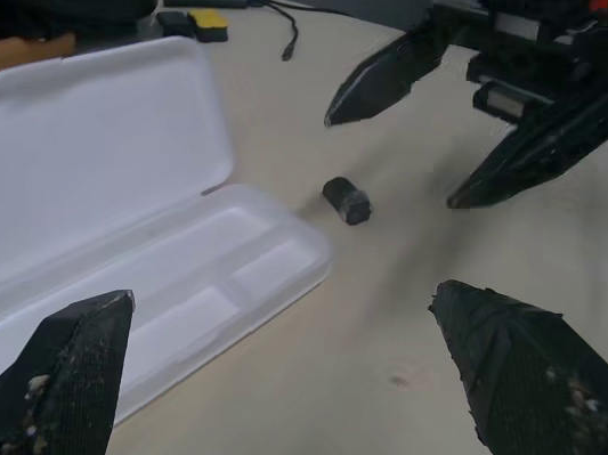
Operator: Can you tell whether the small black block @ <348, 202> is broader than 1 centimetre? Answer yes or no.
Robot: yes
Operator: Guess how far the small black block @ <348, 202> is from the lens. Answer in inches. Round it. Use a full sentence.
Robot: From the viewpoint of this photo, the small black block @ <348, 202> is 11 inches away.
